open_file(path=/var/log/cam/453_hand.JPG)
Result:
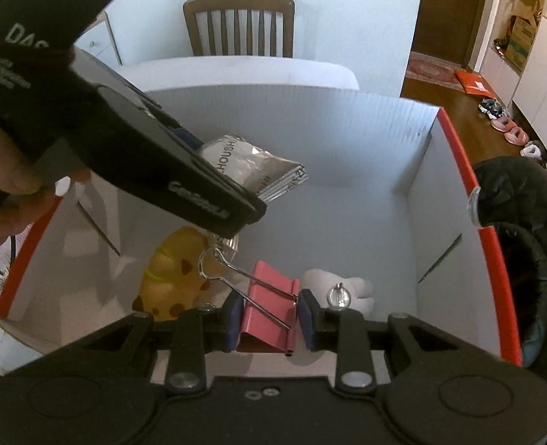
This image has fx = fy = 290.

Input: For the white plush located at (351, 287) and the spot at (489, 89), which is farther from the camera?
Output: spot at (489, 89)
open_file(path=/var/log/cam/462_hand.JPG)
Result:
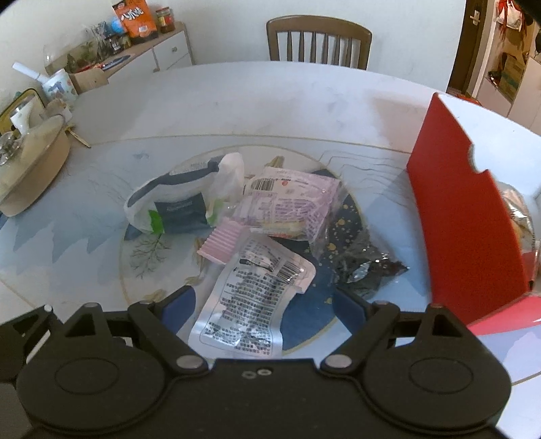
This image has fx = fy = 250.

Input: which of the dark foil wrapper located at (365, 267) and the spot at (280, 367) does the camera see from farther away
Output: dark foil wrapper located at (365, 267)
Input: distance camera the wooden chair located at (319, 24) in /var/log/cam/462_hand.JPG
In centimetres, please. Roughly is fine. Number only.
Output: 70
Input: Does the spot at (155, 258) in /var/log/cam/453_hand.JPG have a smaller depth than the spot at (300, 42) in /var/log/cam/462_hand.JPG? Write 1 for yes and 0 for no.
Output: 1
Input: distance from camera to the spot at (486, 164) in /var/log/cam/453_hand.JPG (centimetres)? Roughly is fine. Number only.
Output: 33
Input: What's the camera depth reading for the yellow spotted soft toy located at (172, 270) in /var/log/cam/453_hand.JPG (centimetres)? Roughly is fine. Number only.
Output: 18
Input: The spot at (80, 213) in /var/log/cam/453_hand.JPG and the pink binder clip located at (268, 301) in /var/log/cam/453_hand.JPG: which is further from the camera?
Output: spot at (80, 213) in /var/log/cam/453_hand.JPG
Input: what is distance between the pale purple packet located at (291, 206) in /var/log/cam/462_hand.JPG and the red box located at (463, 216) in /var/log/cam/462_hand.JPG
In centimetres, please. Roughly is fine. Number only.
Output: 13
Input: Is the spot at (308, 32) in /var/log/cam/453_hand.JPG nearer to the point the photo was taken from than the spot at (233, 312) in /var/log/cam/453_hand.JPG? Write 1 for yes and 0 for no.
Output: 0
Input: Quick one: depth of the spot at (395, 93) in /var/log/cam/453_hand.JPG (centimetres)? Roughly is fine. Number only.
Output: 102
